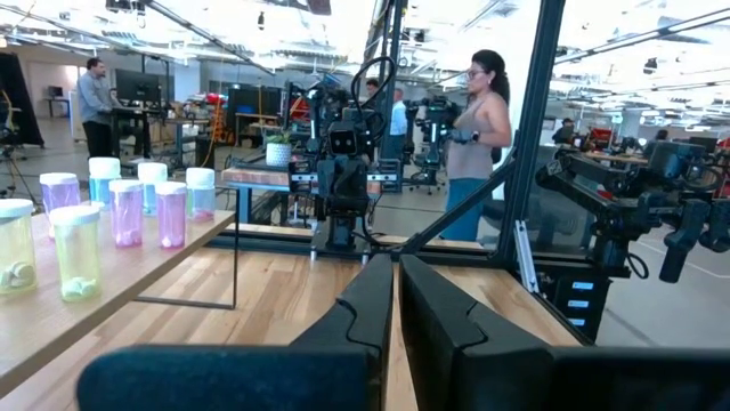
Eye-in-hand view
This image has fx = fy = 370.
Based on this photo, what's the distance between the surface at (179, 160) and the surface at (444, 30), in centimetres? About 353 cm apart.
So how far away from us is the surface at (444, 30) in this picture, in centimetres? 423 cm from the camera.
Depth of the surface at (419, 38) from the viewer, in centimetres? 429 cm.
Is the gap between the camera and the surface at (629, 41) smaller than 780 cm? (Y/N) Y
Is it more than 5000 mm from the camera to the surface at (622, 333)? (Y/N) N
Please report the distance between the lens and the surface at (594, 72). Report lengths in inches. The depth is 163 in.
